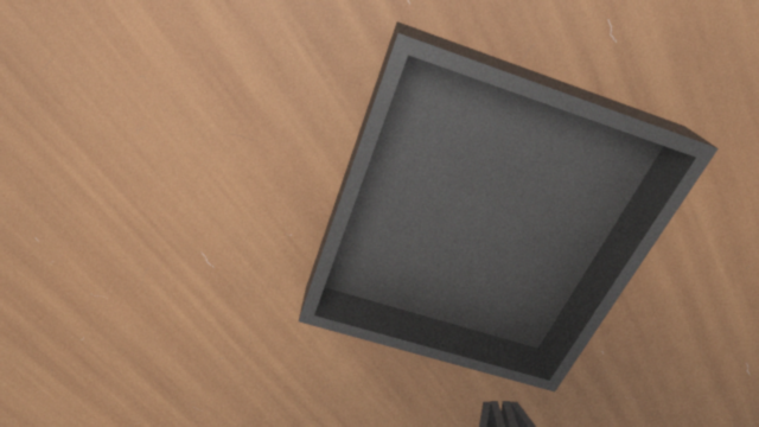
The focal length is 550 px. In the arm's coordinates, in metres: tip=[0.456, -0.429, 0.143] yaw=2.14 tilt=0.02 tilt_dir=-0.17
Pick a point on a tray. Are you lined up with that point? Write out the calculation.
Tray: pixel (492, 211)
Where the gripper would land: (447, 201)
Gap right in the image ~ 0.018 m
Gap up in the image ~ -0.004 m
Image right, in the arm's axes = (cos(yaw), sin(yaw)) = (cos(2.14), sin(2.14)) = (-0.539, 0.842)
Image up, in the arm's axes = (-sin(yaw), cos(yaw)) = (-0.842, -0.539)
Move = gap right * image right + gap up * image up = 0.018 * (-0.539, 0.842) + (-0.004) * (-0.842, -0.539) = (-0.006, 0.017) m
Target = tip + move = (0.456, -0.429) + (-0.006, 0.017) = (0.450, -0.412) m
Length of the move = sqrt((-0.006)**2 + 0.017**2) = 0.018 m
Lined up (within 0.02 m)? 0.018 < 0.02, so yes
